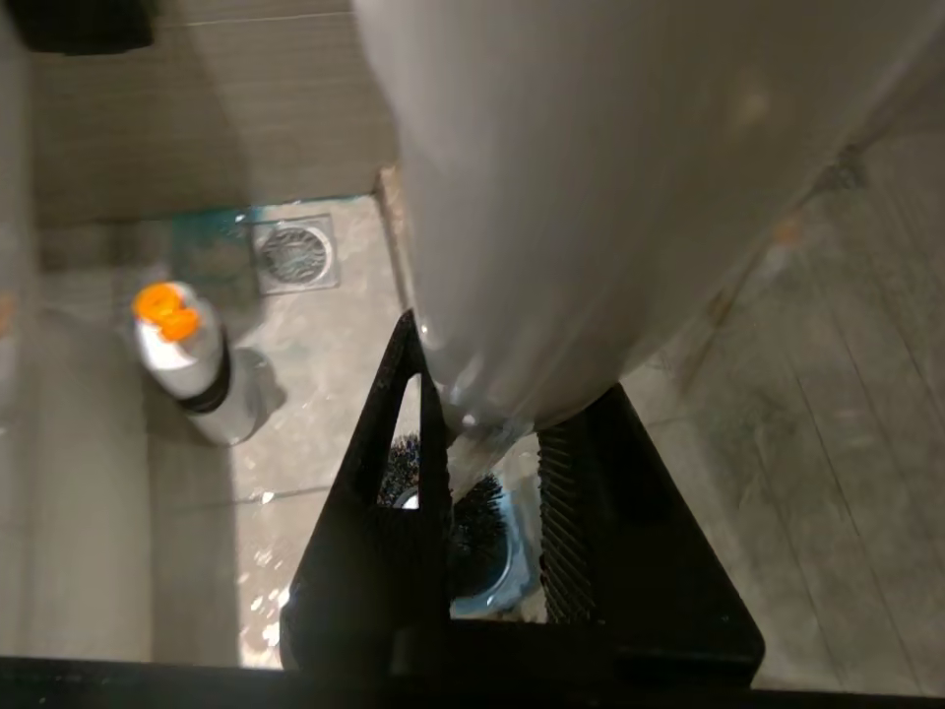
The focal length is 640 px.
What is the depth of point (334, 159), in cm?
74.4
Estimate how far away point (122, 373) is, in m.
0.65
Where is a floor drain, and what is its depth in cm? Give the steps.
Location: (294, 254)
Opposite edges: (255, 260), (334, 250)
Apparent size = √((334 - 255)² + (260 - 250)²) = 80 px
Physical size ≈ 9.6 cm
Distance from the camera = focal length × physical size / apparent size = 640 × 9.6 / 80 = 76.8 cm
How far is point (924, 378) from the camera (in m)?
0.79
